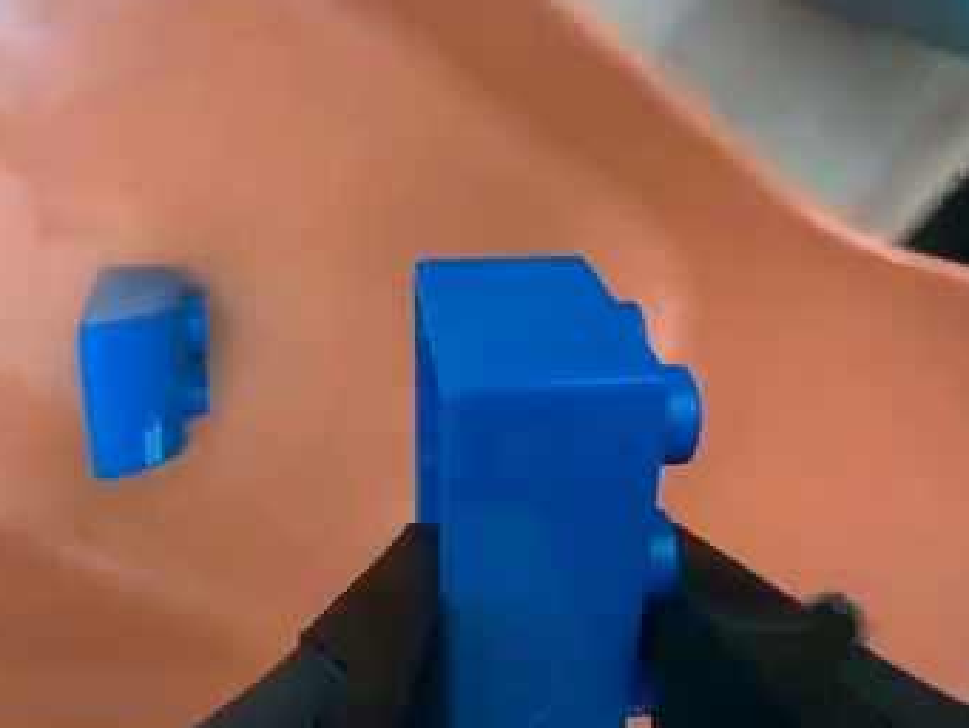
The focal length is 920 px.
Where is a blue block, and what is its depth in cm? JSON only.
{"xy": [561, 413], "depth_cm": 7.7}
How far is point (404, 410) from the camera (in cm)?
24.6
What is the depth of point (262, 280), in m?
0.222
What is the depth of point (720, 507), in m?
0.228
